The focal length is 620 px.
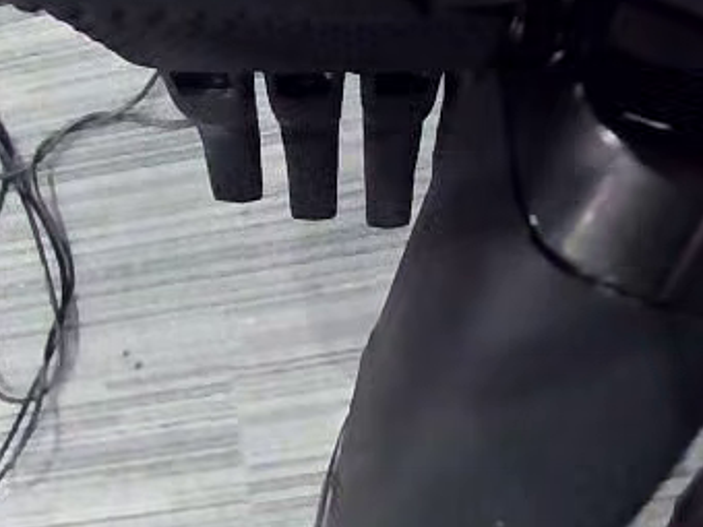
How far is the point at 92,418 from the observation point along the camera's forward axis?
66.1cm

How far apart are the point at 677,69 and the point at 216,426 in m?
0.62

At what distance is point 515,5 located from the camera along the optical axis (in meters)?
0.06

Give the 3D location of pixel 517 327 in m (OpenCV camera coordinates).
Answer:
(0.021, 0.008, 0.078)

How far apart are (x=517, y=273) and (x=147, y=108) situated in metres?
0.65

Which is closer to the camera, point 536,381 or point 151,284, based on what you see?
point 536,381

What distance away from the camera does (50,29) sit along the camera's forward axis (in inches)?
26.95

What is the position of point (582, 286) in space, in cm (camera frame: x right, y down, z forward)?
(2.7, 0.3, 7.1)

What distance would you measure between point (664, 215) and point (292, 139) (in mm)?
94

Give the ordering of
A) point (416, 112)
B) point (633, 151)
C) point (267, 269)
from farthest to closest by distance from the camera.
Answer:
point (267, 269), point (416, 112), point (633, 151)

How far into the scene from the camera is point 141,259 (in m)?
0.66

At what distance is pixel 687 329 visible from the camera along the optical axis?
0.07 metres

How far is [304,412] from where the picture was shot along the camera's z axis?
620mm

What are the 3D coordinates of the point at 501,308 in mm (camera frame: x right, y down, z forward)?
(19, 6, 78)

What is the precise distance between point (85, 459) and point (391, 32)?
690 millimetres

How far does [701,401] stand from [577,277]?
2.8 cm

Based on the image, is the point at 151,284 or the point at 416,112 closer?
the point at 416,112

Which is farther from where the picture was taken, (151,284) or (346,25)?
(151,284)

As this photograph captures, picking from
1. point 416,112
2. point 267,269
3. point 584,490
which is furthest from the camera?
point 267,269

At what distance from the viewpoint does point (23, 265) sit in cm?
68.0

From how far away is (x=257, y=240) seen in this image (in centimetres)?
63.4

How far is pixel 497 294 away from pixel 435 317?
12mm

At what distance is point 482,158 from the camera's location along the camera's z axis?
0.251 feet
